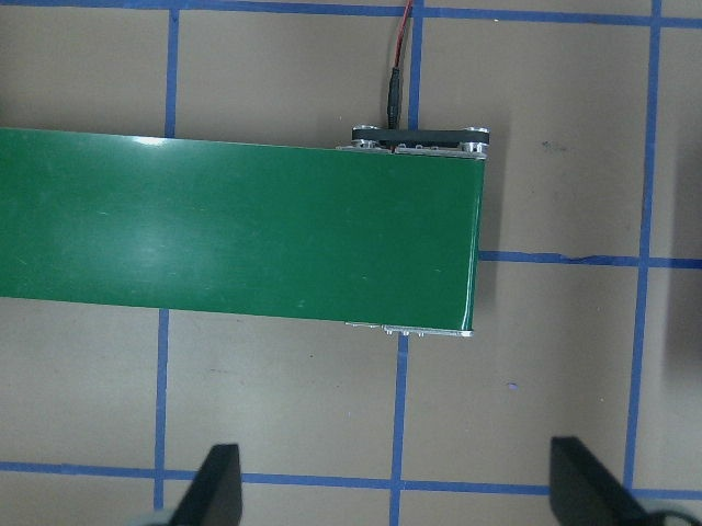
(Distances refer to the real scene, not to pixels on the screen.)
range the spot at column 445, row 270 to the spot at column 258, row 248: 0.165 m.
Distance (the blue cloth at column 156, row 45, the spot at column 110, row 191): Not visible.
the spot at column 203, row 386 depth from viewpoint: 0.520 m.
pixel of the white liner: Not in view.
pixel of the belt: column 221, row 230
